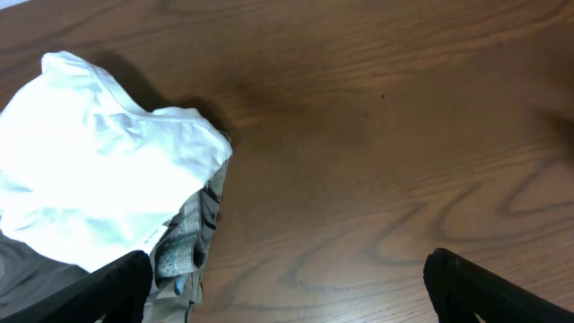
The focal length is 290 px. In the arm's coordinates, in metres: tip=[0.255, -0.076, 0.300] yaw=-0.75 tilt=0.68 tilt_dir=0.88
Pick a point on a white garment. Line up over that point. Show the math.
White garment: pixel (106, 162)
Going straight down, the gripper lands at: (297, 236)
Gap right in the image ≈ -0.205 m
Gap up in the image ≈ 0.076 m
Image right, in the arm's axes = (cos(yaw), sin(yaw)) = (cos(-0.75), sin(-0.75)) = (0.732, -0.682)
Image up, in the arm's axes = (-sin(yaw), cos(yaw)) = (0.682, 0.732)
Move = gap right · image right + gap up · image up = -0.205 · (0.732, -0.682) + 0.076 · (0.682, 0.732) = (-0.098, 0.195) m
Goal = tip + move = (0.255, -0.076) + (-0.098, 0.195) = (0.157, 0.119) m
Distance to move = √((-0.098)² + 0.195²) = 0.218 m
Already lined up (within 0.02 m)? 0.218 ≥ 0.02, so no
